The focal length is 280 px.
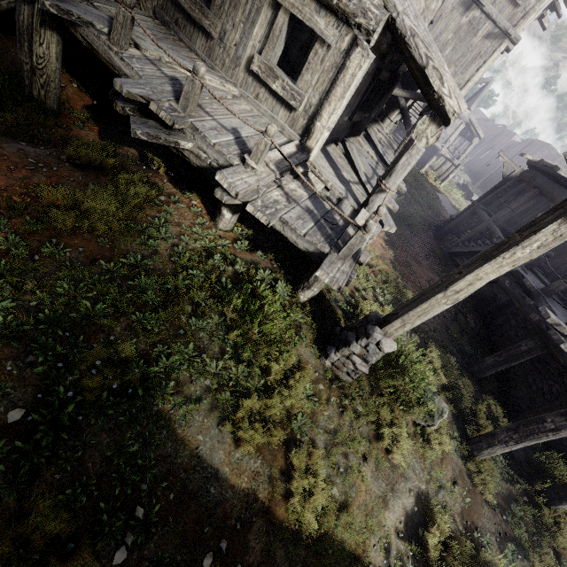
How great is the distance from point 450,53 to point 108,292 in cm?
1747

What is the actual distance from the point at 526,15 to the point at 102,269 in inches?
725

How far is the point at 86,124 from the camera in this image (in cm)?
674

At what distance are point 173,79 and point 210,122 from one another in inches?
45.0

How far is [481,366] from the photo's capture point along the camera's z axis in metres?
8.02

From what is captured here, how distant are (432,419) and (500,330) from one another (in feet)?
25.6

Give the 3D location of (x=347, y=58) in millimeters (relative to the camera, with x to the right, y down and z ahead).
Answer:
(1223, -4277, 5398)

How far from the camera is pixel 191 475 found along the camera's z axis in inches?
125

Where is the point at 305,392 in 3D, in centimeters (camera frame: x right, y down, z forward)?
(35, 176, 456)

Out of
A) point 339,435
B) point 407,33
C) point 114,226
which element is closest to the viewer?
point 114,226

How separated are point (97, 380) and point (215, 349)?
1.49m

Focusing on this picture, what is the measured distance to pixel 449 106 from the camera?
5242 mm

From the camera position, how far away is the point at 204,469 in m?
3.26

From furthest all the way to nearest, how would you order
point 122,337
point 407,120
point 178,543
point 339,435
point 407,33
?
point 407,120 → point 407,33 → point 339,435 → point 122,337 → point 178,543

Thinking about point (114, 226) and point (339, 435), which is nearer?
point (114, 226)

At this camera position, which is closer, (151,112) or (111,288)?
(111,288)

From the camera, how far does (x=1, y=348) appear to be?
280 cm

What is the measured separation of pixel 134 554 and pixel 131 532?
182 millimetres

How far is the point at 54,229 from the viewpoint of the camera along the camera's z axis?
390 cm

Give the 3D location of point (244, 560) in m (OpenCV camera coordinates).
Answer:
(-0.43, 3.11, 3.19)

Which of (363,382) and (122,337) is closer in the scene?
(122,337)

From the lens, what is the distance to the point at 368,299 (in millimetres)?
7363

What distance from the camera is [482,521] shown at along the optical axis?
18.9ft
